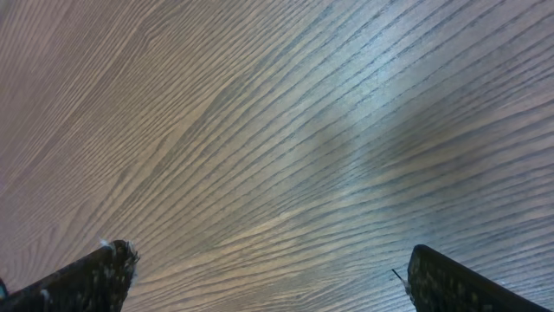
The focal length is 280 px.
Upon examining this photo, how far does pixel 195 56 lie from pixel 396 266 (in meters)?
0.242

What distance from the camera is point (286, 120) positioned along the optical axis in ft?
0.748

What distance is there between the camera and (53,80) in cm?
33.2

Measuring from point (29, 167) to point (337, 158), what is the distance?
1.391 feet

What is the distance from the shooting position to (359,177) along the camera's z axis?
214 millimetres

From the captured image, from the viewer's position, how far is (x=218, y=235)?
0.912 feet

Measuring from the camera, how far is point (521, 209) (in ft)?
0.582

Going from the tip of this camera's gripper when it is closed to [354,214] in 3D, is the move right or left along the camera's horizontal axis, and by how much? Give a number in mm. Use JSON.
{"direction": "right", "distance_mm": 63}

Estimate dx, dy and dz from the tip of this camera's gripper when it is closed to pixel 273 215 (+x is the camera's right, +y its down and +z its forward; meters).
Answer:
(-0.001, 0.019, 0.155)

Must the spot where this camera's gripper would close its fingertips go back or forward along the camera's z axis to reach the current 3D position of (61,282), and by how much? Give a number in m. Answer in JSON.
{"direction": "back", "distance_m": 0.030}

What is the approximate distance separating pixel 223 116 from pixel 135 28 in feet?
0.419

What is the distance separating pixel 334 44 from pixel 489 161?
12.9 centimetres

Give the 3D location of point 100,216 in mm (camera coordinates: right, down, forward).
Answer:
(-215, 76, 346)

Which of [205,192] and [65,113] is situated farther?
[65,113]

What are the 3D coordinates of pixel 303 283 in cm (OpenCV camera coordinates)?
(2.6, 11.6, 25.1)

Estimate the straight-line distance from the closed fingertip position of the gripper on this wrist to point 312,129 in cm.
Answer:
14.1

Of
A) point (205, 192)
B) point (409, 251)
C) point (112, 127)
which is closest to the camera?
point (409, 251)

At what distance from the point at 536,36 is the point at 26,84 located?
506 millimetres

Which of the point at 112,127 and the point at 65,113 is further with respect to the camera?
the point at 65,113

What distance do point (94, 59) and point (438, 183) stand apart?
347mm

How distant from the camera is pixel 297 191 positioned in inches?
9.30

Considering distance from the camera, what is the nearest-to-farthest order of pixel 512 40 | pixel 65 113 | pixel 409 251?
1. pixel 512 40
2. pixel 409 251
3. pixel 65 113

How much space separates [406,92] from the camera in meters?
0.191

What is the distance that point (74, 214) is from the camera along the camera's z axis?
0.367 m

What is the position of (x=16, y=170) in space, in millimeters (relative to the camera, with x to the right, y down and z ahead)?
(-371, 22, 401)

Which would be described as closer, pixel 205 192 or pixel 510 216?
pixel 510 216

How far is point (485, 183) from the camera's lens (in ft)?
0.599
